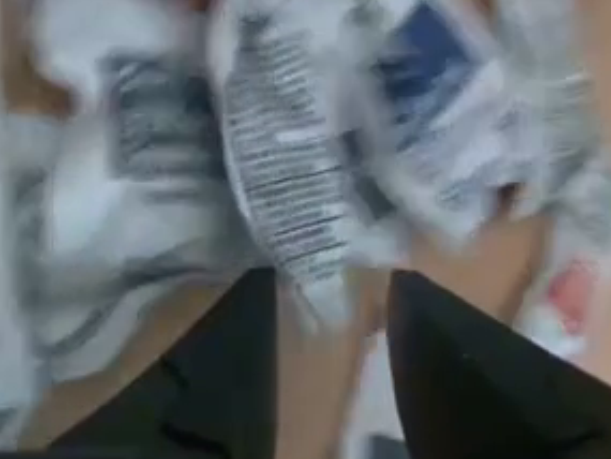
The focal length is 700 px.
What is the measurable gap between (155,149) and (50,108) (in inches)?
0.76

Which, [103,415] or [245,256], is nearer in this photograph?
[103,415]

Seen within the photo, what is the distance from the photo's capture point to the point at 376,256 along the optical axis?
0.137 m

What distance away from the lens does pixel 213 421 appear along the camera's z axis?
0.205 ft

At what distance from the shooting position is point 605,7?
18.0 cm

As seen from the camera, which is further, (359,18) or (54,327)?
(359,18)

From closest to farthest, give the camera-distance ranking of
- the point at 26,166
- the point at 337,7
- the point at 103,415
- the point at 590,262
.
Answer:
the point at 103,415, the point at 26,166, the point at 337,7, the point at 590,262

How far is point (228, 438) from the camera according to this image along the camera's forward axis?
63 mm

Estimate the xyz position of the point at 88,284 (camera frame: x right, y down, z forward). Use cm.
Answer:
(-3.2, 0.8, 10.0)

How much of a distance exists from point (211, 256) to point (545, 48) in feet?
0.331

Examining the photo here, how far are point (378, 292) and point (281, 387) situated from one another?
28 mm

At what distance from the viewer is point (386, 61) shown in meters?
0.135

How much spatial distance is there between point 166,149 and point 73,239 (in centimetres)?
2.0

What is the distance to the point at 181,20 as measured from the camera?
109 mm

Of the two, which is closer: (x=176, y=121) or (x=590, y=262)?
(x=176, y=121)

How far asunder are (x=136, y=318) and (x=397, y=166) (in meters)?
0.058

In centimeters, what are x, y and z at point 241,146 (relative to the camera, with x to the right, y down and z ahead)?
(-1.1, -1.3, 11.2)

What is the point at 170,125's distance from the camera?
0.106 meters

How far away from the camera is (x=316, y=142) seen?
0.123 meters

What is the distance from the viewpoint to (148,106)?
0.103 metres

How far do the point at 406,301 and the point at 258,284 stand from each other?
20mm

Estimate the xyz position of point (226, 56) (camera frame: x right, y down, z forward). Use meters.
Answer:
(-0.013, -0.028, 0.110)

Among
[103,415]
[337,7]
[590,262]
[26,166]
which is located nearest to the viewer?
[103,415]
